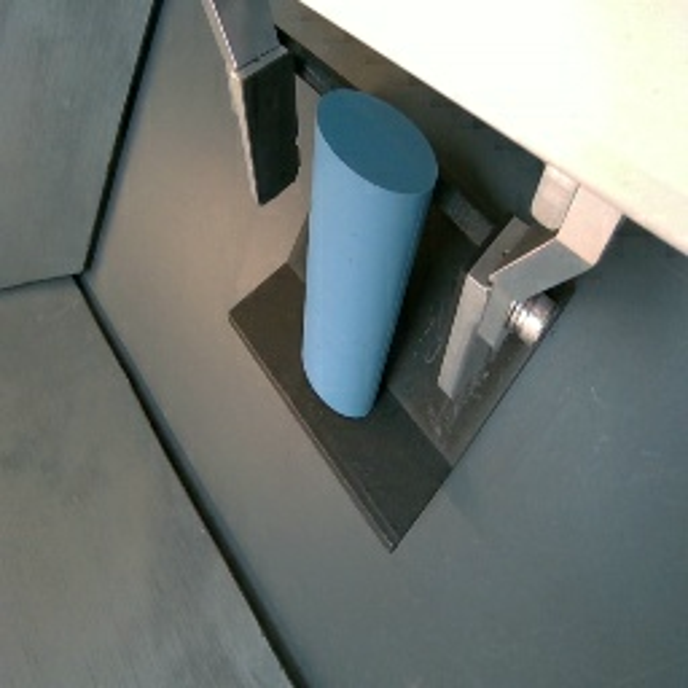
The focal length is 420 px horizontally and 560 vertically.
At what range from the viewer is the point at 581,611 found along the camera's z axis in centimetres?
17.3

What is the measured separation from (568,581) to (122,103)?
0.348m

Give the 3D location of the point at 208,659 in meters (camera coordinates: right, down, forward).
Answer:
(-0.079, 0.146, 0.255)

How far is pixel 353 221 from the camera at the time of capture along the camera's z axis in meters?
0.125

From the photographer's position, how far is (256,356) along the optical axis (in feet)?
0.688

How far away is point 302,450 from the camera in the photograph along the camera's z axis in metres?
0.245

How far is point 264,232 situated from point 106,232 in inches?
6.64

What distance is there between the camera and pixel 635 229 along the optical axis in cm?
15.4

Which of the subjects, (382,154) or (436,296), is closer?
(382,154)

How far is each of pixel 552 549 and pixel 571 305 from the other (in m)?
0.078

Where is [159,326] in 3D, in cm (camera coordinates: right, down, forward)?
(-13.0, -0.9, 30.8)

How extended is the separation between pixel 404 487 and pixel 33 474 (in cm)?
27.3

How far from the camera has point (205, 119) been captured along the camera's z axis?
26.7 centimetres

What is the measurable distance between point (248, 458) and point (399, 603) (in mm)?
113

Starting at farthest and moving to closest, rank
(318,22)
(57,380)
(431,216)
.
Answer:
(57,380) → (318,22) → (431,216)

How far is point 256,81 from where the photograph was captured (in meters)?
0.139

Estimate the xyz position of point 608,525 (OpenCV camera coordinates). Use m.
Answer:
(0.109, 0.054, 0.166)

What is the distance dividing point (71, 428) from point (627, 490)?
34.5 cm

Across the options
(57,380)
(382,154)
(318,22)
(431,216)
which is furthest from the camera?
(57,380)

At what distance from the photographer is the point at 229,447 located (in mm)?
278

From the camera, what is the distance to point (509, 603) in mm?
188

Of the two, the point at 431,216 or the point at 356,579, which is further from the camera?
the point at 356,579
